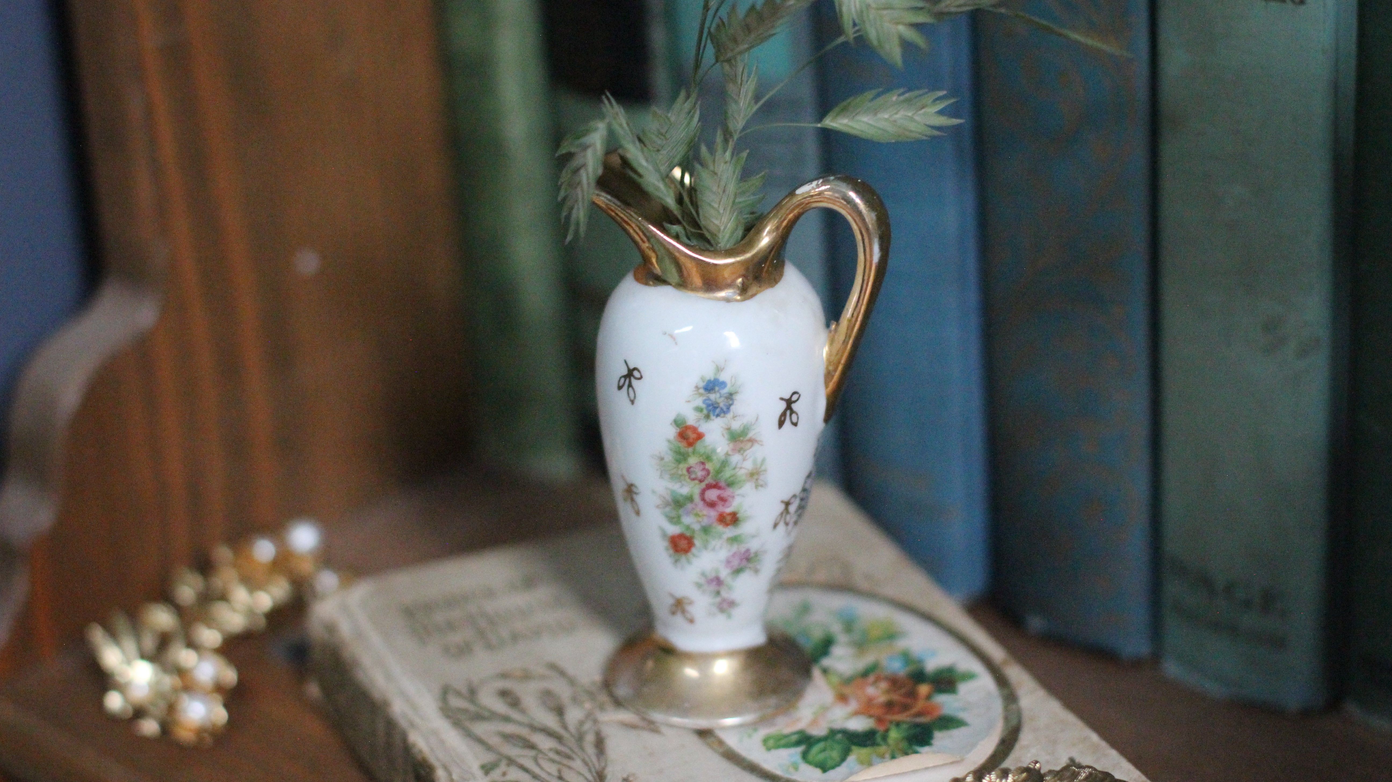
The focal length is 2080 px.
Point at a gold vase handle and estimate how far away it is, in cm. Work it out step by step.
Pixel: (866, 269)
Edges: (830, 419), (852, 177)
Size in pixels = √((852 − 830)² + (419 − 177)²) = 243 px
Real size ≈ 3.8 cm
Distance = focal length × real size ÷ size in pixels = 2080 × 3.8 ÷ 243 = 32.5 cm
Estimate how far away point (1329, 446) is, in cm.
33.9
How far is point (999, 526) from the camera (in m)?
0.393
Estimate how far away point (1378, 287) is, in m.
0.330
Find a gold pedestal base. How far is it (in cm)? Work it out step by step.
Pixel: (707, 681)
Edges: (604, 681), (810, 679)
Size in pixels = √((810 − 604)² + (681 − 679)²) = 206 px
Real size ≈ 3.4 cm
Distance = focal length × real size ÷ size in pixels = 2080 × 3.4 ÷ 206 = 34.3 cm
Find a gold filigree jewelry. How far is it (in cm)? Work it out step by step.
Pixel: (201, 625)
Edges: (109, 714), (318, 525)
Size in pixels = √((318 − 109)² + (714 − 525)²) = 282 px
Real size ≈ 5.4 cm
Distance = focal length × real size ÷ size in pixels = 2080 × 5.4 ÷ 282 = 39.8 cm
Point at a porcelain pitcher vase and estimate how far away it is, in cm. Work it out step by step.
Pixel: (720, 441)
Edges: (691, 725), (783, 199)
Size in pixels = √((783 − 691)² + (725 − 199)²) = 534 px
Real size ≈ 8.4 cm
Distance = focal length × real size ÷ size in pixels = 2080 × 8.4 ÷ 534 = 32.7 cm
